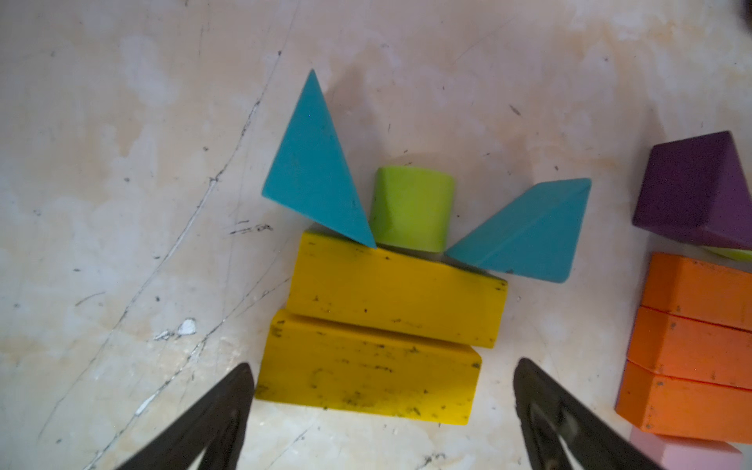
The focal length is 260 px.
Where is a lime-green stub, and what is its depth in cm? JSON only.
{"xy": [410, 208], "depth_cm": 10.5}
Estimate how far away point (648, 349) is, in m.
0.139
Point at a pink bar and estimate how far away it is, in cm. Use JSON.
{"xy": [687, 451], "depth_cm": 14.1}
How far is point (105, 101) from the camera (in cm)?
9.7
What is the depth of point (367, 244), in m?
0.089
